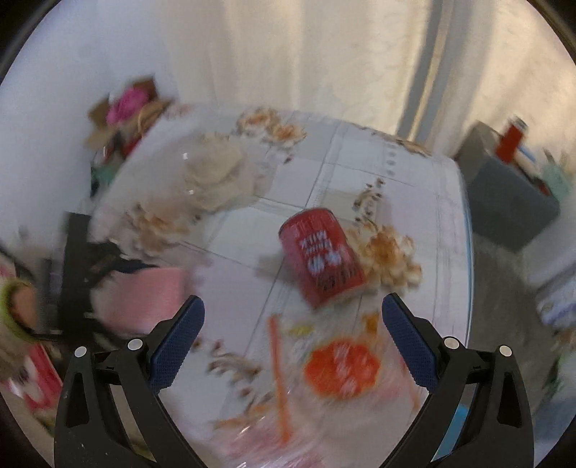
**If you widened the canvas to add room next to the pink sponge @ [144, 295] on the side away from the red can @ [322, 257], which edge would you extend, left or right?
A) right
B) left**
B

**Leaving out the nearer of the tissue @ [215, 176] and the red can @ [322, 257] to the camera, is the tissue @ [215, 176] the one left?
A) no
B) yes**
B

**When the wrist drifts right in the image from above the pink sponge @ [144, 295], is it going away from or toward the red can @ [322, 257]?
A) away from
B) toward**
B

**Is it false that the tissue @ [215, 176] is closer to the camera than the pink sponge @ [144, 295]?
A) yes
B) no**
A

